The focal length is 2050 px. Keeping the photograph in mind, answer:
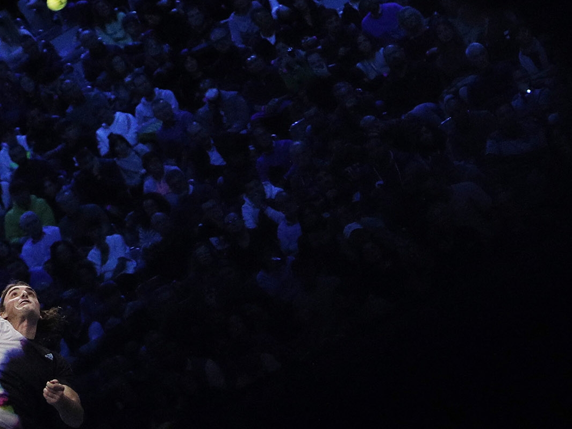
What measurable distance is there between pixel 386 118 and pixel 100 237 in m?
2.29

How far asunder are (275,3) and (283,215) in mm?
2730

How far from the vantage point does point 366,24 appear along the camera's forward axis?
15.8 metres

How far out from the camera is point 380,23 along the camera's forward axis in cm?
1578

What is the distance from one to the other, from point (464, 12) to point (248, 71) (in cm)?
173

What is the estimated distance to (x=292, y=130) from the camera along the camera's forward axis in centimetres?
1511

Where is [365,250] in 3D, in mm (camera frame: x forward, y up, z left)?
(13180, -233, -512)

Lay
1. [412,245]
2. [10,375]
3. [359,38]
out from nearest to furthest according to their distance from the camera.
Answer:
1. [10,375]
2. [412,245]
3. [359,38]

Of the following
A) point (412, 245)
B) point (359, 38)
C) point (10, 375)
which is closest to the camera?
point (10, 375)

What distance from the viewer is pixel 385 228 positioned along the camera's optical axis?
13398 millimetres

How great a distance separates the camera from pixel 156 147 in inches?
627

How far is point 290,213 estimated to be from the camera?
14.3 meters

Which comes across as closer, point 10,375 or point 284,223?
point 10,375

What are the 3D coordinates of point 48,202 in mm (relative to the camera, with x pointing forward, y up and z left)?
(15704, 89, 1829)

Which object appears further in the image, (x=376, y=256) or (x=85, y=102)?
(x=85, y=102)

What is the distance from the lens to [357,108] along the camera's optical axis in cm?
1491

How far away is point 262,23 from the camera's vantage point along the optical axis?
16.3 meters

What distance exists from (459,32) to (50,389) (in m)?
7.28

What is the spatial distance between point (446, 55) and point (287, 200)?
1.75 meters

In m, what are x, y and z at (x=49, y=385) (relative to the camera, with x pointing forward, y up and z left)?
(8.82, -0.74, 1.02)

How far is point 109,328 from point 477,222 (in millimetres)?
2563

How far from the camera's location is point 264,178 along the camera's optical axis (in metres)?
15.0

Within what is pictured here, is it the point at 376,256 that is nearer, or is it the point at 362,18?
the point at 376,256
